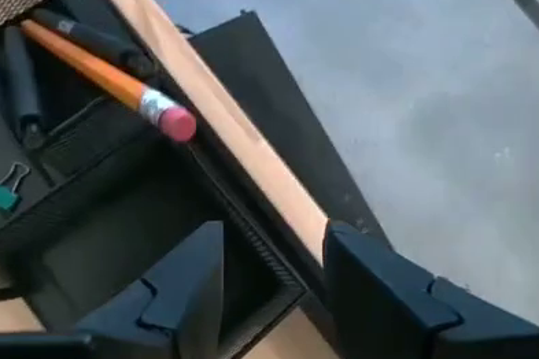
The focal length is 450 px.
Aiming the tool tip at the dark pen at (18, 81) without moving forward requires 11.3 cm left and 1.9 cm up.
The remaining forward travel before the fingers are even with the dark pen at (18, 81) is 11.2 cm.
